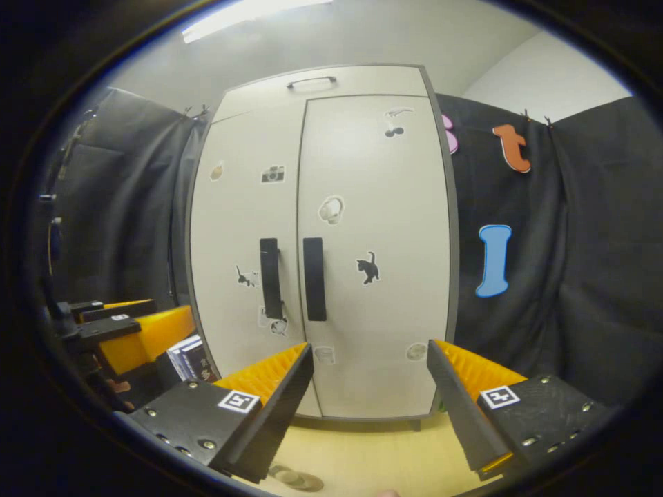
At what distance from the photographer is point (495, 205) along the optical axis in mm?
625

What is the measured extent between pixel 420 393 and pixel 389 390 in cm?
6.8

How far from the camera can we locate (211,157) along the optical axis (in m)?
0.385

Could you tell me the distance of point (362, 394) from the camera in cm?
35.2

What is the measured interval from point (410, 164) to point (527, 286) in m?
0.784

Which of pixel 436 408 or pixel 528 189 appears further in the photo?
pixel 528 189

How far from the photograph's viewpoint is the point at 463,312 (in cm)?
68.6

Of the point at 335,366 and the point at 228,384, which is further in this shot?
the point at 335,366

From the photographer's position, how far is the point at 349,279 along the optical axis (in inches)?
13.60

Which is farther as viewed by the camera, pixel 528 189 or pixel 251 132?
pixel 528 189

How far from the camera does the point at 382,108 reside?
334 millimetres

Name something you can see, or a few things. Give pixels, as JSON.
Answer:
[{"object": "round disc", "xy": [293, 477]}, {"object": "light wooden tabletop", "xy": [372, 455]}]

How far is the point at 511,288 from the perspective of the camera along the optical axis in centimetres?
63.3

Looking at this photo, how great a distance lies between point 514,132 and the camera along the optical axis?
1.838 feet

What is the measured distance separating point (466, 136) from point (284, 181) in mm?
726

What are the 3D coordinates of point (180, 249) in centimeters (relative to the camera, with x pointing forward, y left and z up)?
(68.7, 57.2, 0.0)

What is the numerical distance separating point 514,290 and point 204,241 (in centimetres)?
100.9

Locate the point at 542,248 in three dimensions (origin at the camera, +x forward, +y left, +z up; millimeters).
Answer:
(577, -829, 10)
